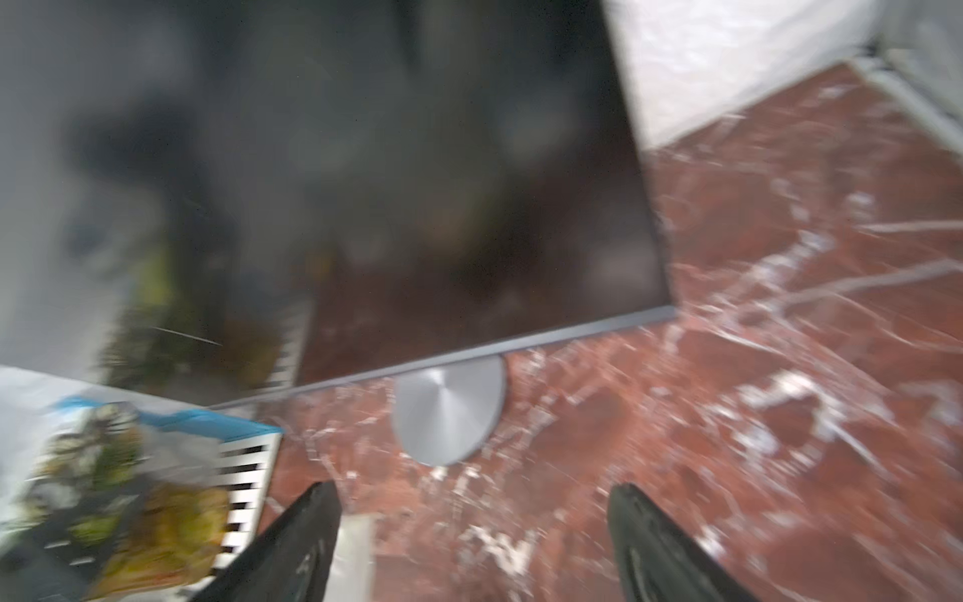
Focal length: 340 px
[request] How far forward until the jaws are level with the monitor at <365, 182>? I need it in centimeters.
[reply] about 8.7 cm
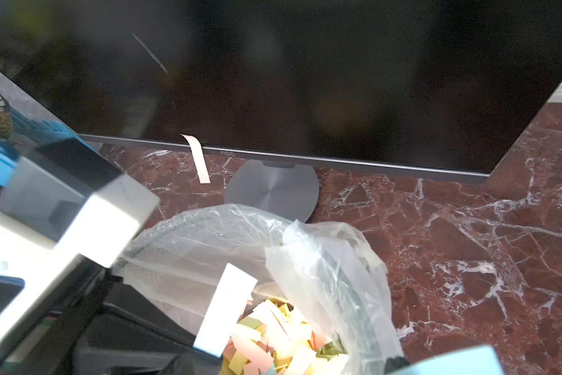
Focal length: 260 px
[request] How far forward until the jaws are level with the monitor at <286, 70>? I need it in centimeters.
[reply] about 18.7 cm
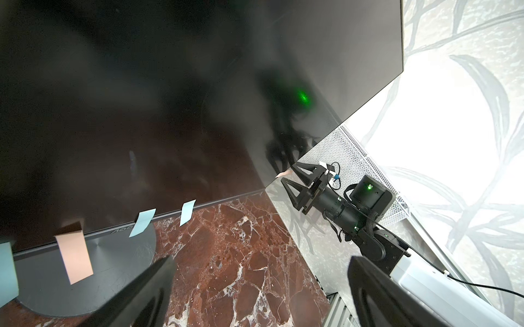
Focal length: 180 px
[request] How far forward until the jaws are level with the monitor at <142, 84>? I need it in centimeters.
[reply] about 4.9 cm
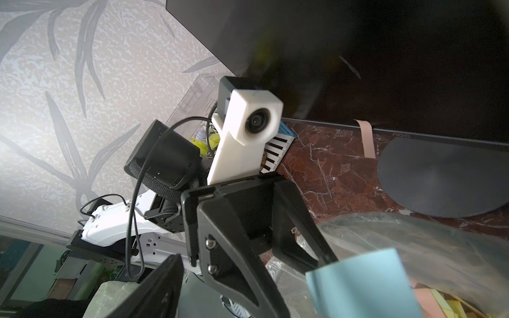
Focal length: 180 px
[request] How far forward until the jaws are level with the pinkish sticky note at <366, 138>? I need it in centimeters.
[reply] about 23.0 cm
